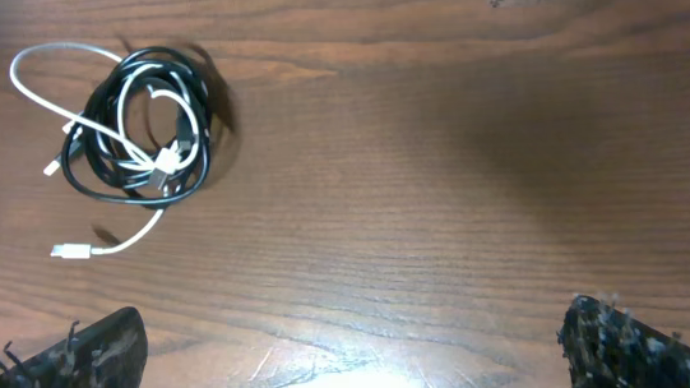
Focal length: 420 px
The front-to-back separation from the spot at pixel (490, 296) back to the spot at pixel (29, 67) is 122 millimeters.
The camera sees the spot at pixel (172, 329) at a depth of 281 millimeters.
The depth of the spot at pixel (162, 341) is 282 millimeters.
The scene depth at the spot at pixel (550, 266) is 225 millimeters.
The distance from the camera to the spot at pixel (245, 235) is 276 millimeters.
The distance between the camera and the spot at pixel (207, 133) comes out to 266 millimeters.
Between the spot at pixel (29, 67) and the spot at pixel (245, 235), the distance is 258 millimeters.
